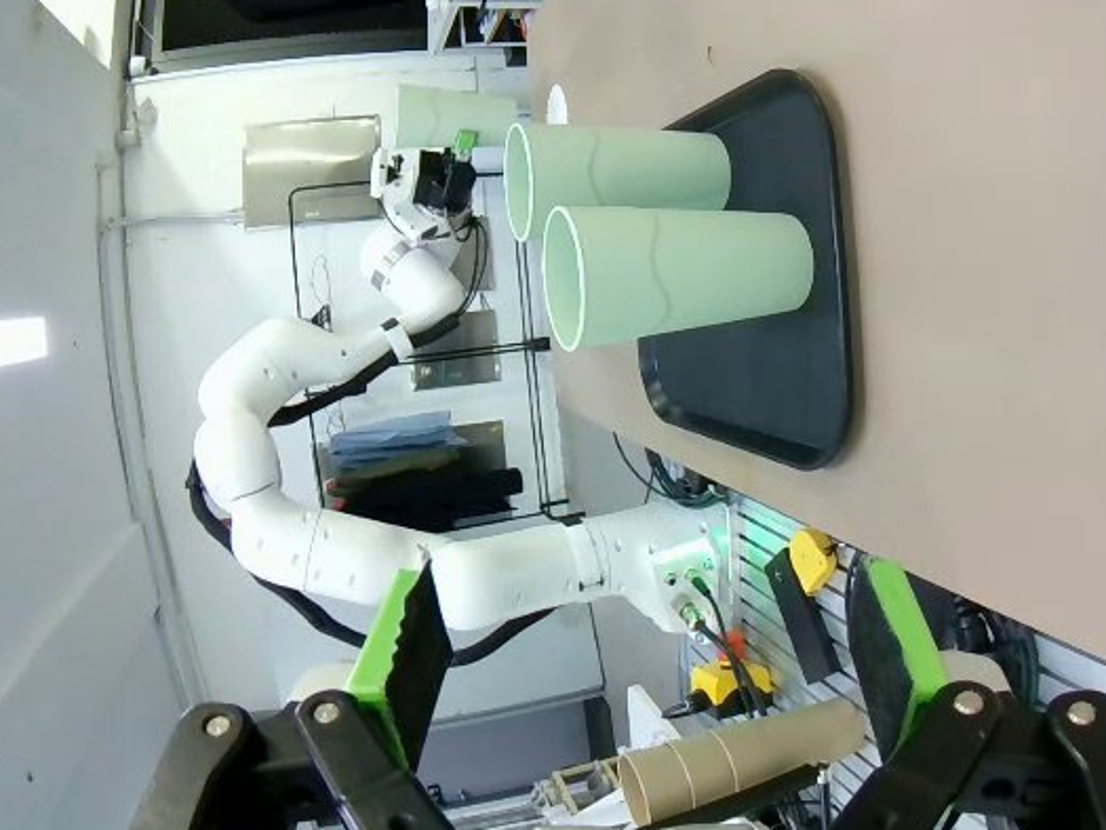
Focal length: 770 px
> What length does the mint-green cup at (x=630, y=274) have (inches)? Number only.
7
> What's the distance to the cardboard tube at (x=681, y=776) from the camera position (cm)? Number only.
65
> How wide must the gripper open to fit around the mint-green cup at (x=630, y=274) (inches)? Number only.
3
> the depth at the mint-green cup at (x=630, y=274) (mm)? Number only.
425
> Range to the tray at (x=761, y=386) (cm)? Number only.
56
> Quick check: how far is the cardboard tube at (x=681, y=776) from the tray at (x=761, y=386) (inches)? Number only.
15
